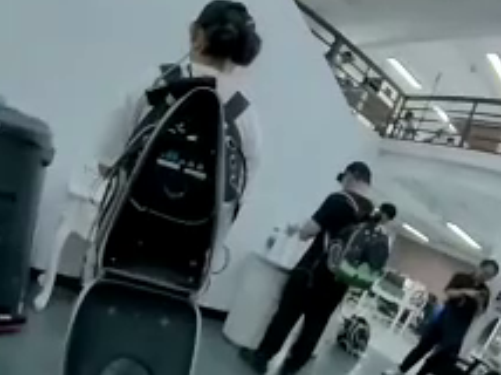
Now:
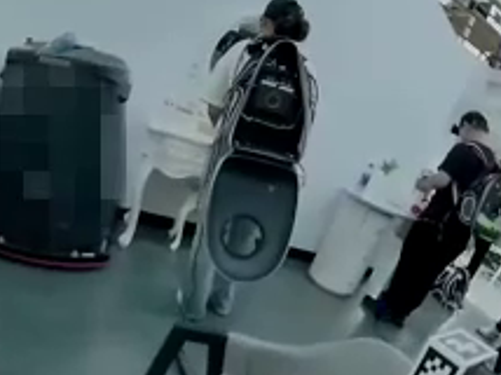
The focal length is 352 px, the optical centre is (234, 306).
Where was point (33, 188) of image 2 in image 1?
out of view
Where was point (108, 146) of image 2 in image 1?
[30, 208]
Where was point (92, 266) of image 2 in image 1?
[7, 328]
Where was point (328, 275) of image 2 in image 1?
[239, 332]
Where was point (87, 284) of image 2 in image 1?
[2, 347]
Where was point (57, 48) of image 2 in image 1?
out of view
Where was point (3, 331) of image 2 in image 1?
out of view
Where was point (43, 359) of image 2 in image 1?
out of view
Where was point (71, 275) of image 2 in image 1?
out of view
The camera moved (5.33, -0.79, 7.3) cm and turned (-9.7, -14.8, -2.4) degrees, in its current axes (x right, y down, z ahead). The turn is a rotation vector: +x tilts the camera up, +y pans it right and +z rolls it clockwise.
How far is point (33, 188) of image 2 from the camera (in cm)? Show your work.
Match in image 1: out of view, so can't triangulate
Depth by eye ~ 147.8 cm
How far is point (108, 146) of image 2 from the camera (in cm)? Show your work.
Match in image 1: (30, 208)
Lens distortion: too large to triangulate
Depth by eye ~ 150.3 cm
